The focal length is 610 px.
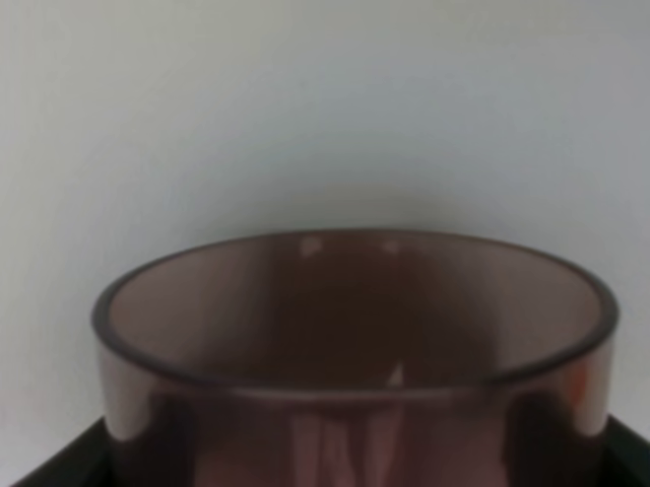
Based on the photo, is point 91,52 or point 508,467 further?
point 91,52

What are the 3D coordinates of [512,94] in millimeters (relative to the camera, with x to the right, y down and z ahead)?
(37, -31, 126)

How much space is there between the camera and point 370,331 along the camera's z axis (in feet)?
0.44

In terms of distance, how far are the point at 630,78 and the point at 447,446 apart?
0.309ft

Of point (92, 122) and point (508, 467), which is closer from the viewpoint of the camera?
point (508, 467)

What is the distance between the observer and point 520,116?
127 mm

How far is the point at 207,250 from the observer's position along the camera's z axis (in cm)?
12.6

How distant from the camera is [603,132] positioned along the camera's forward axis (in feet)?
0.42

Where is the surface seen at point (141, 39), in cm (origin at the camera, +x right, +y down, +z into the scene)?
(-3.5, -3.9, 11.7)

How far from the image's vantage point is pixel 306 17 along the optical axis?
0.12m

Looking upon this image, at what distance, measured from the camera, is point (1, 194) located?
121 mm

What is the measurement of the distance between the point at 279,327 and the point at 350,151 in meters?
0.04

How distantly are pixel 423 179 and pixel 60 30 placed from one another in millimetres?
75

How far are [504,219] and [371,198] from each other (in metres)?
0.03

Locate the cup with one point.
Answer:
(355, 335)

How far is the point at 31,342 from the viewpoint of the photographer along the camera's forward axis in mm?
128

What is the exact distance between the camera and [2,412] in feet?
0.43
